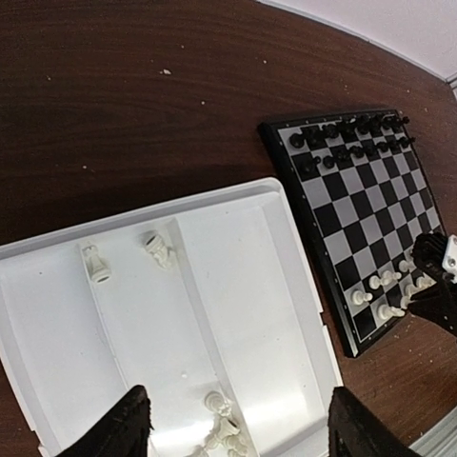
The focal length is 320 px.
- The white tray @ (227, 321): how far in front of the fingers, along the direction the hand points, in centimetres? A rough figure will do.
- Approx. 17 centimetres.
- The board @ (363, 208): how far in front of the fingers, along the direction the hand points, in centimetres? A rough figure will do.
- Approx. 29 centimetres.
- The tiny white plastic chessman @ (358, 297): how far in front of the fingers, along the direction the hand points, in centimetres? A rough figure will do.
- Approx. 22 centimetres.
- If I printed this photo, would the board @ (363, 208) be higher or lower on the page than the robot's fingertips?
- Higher.
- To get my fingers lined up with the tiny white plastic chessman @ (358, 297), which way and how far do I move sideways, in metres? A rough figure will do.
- Right 0.13 metres.
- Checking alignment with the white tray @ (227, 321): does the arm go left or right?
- Left.
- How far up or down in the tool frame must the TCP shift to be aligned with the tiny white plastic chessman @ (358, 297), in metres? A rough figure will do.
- Down 0.11 metres.
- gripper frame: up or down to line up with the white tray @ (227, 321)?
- Down.
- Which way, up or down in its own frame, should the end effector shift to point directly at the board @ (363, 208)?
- Down.
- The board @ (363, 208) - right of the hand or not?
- Yep.
